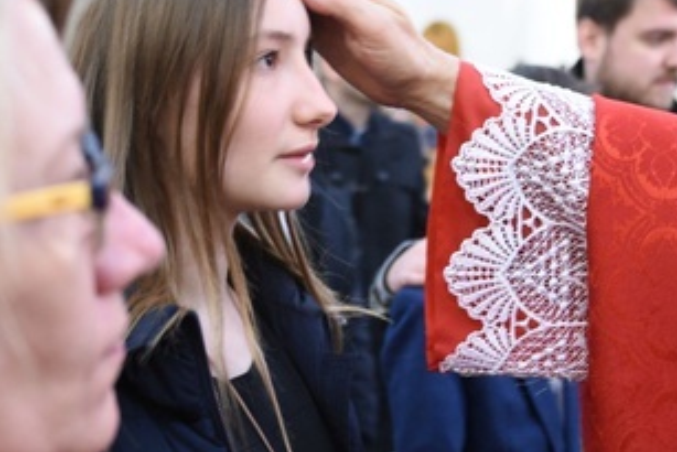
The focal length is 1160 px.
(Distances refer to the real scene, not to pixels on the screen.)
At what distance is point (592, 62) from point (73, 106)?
2.88 metres

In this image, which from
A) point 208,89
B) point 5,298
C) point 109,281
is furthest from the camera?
point 208,89

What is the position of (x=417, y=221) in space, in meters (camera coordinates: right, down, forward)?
(0.35, -0.02, 5.22)

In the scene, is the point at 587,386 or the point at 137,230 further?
the point at 587,386

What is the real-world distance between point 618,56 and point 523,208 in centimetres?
198

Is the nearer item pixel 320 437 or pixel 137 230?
pixel 137 230

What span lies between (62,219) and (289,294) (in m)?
0.87

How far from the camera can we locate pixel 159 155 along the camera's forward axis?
4.67 feet

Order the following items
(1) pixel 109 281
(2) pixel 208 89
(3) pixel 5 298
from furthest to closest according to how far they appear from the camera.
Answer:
(2) pixel 208 89 > (1) pixel 109 281 > (3) pixel 5 298

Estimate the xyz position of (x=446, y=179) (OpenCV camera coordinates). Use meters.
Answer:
(0.14, -0.06, 1.54)

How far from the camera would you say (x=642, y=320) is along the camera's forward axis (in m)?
1.42

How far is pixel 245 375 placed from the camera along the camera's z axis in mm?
1453

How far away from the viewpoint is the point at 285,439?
1418 mm

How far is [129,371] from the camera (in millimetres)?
1293

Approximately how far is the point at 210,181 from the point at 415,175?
3825 millimetres

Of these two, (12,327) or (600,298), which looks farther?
(600,298)

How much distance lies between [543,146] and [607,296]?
0.21 meters

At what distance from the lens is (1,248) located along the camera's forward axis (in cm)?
66

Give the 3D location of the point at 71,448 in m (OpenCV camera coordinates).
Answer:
(-0.18, 0.15, 0.76)

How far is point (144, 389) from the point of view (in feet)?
4.23

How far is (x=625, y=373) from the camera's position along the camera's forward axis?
55.8 inches

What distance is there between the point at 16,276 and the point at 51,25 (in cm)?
23

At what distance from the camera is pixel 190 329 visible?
130cm
